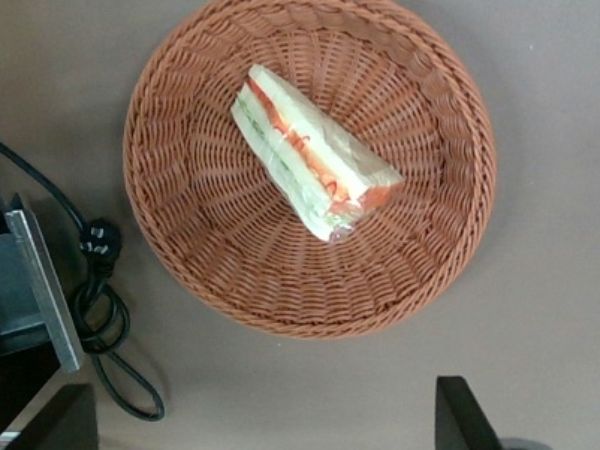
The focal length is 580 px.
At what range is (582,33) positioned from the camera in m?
0.429

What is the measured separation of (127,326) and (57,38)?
0.900ft

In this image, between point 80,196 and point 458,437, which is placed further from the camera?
point 80,196

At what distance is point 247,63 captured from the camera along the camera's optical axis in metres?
0.467

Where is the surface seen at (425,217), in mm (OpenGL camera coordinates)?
(108, 7, -490)

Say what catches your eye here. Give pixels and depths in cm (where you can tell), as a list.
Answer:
- sandwich [314, 154]: 39.5 cm
- round reddish-brown basket [202, 232]: 52.1 cm
- black cable [102, 322]

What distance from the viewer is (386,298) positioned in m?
0.494

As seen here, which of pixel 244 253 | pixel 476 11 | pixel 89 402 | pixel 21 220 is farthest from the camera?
pixel 244 253

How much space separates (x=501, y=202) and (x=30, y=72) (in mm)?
424

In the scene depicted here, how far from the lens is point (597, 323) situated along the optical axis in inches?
20.61

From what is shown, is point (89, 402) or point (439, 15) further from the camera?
point (439, 15)

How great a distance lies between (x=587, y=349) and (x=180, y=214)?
39.6 centimetres

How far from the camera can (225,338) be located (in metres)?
0.590

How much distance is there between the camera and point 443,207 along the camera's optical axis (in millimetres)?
475

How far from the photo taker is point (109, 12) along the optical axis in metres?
0.482

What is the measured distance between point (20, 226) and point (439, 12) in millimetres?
368

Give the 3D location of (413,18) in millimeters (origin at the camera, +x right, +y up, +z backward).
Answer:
(80, 144, -393)

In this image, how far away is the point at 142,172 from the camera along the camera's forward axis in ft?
1.567
